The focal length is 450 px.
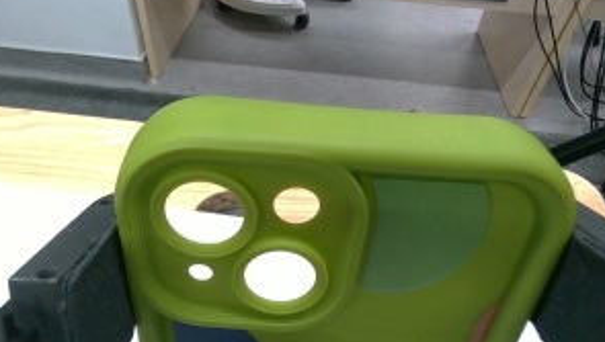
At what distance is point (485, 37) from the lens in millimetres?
1735

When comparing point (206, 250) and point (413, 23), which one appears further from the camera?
point (413, 23)

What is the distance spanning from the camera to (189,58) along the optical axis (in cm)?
158.1

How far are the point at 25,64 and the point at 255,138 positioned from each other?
5.516ft

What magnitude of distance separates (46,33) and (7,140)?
49.50 inches

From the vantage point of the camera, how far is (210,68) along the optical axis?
1.54m

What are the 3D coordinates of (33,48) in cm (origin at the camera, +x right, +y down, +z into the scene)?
(-86.0, -39.4, 139.8)

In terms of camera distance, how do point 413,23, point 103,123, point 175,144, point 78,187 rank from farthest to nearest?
point 413,23, point 103,123, point 78,187, point 175,144

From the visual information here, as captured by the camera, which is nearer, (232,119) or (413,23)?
(232,119)

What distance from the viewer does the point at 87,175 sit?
299mm

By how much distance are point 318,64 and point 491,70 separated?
24.60 inches

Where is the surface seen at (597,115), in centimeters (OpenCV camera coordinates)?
(92.4, -17.3, 142.0)

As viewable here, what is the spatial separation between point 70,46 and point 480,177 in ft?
5.14

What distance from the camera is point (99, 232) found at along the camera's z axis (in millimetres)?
73

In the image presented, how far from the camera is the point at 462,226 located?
0.07 metres

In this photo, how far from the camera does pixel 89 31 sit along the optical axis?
1.34 metres

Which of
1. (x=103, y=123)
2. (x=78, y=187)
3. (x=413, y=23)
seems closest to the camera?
(x=78, y=187)

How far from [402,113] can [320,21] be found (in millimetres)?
1853

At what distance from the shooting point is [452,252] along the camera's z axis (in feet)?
0.26

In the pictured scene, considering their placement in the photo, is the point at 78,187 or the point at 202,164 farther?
the point at 78,187

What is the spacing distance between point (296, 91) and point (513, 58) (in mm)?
713

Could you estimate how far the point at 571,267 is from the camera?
0.253 ft

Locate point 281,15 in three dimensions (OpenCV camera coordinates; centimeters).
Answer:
(-7.9, -59.0, 169.9)
